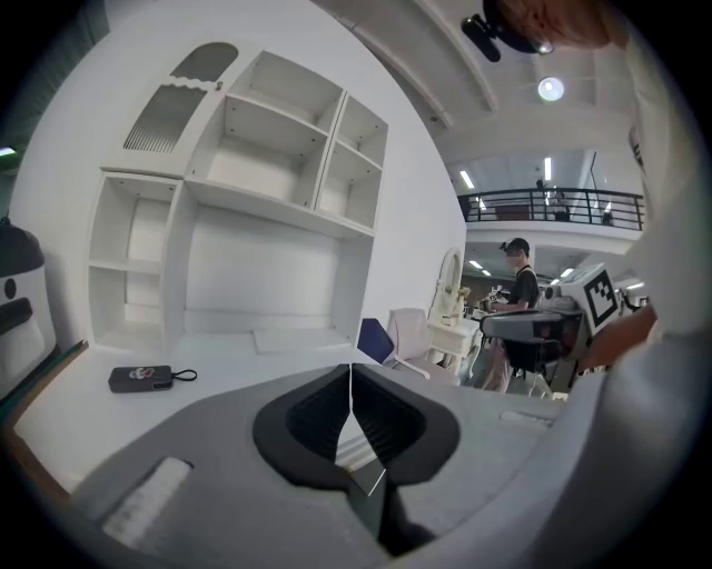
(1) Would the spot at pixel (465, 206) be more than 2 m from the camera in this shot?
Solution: yes
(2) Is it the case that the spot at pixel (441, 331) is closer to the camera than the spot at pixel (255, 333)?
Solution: no
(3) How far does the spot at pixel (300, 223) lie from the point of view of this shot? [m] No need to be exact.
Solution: 0.7 m
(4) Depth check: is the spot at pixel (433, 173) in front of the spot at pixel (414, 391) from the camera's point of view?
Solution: no
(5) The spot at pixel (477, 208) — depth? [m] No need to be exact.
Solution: 3.6 m
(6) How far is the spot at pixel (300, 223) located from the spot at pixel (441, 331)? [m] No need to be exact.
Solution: 1.4 m
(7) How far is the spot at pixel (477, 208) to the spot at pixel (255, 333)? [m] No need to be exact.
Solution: 5.2 m
